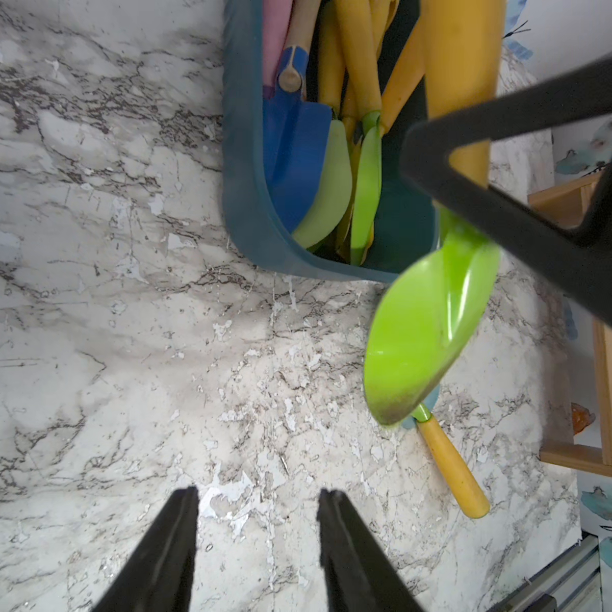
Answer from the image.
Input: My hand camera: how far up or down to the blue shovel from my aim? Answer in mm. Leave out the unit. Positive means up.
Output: 92
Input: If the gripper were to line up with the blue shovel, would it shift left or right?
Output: right
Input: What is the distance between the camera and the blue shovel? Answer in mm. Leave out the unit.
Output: 221
